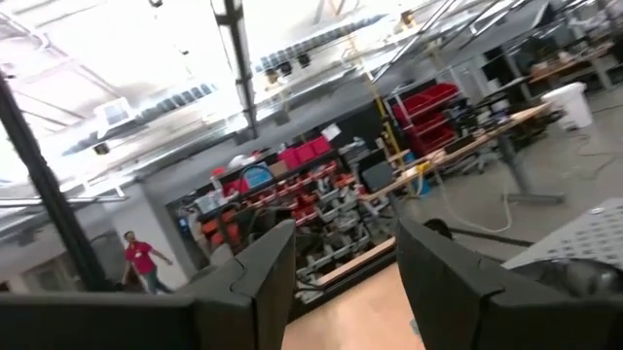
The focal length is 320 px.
In the comparison between the surface at column 586, row 98 and the surface at column 151, row 108, the closer to the camera is the surface at column 151, row 108.
Seen from the camera, the surface at column 241, row 33 lies at a depth of 2.27 metres.
The distance between the lens and the surface at column 202, row 96 is 3.59 metres.
The surface at column 482, row 31 appears at a camera distance of 4.88 metres.
The z-distance from the camera to the surface at column 374, row 280 is 0.76 metres.
The actual distance between the surface at column 151, row 108 and the surface at column 202, row 96 is close to 0.56 metres.
The camera sees the surface at column 482, row 226 at a depth of 2.80 metres.
